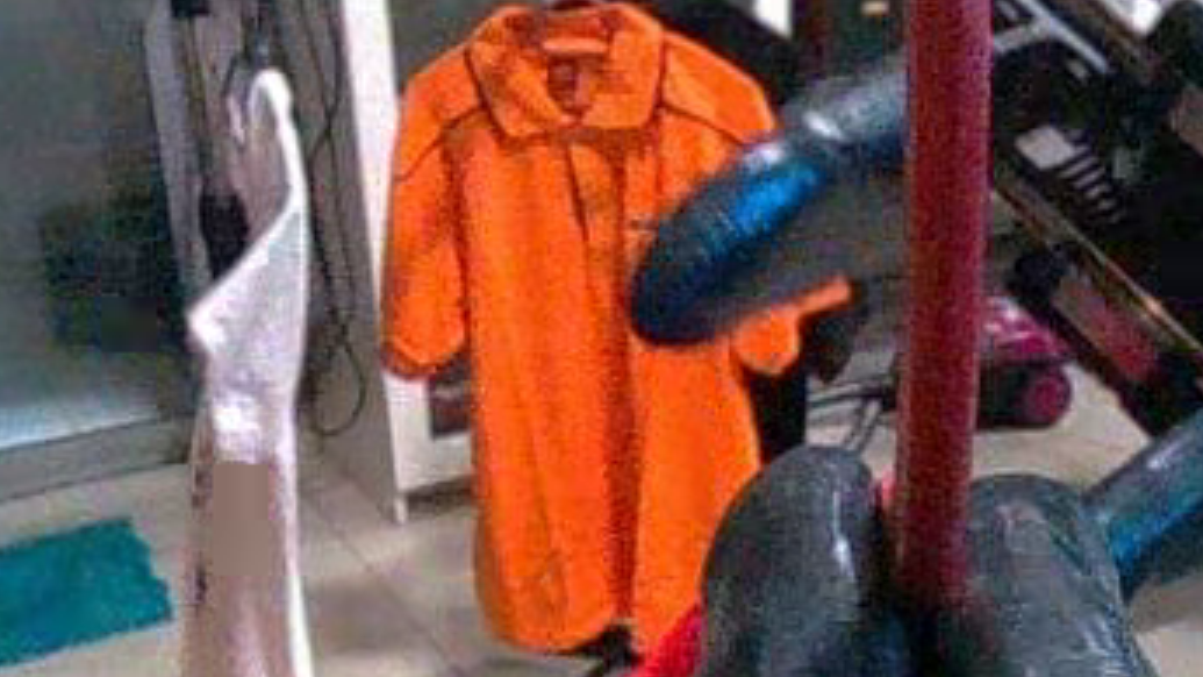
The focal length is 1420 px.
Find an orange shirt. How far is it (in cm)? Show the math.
Position in the image: (556, 130)
Endpoints: (591, 8), (591, 636)
Size in pixels = 636 - 8 = 628 px
True size ≈ 61.7 cm
Depth = focal length × true size / size in pixels = 1420 × 61.7 / 628 = 139.5 cm
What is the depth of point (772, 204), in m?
0.165
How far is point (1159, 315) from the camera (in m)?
0.196
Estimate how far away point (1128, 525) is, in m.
0.152
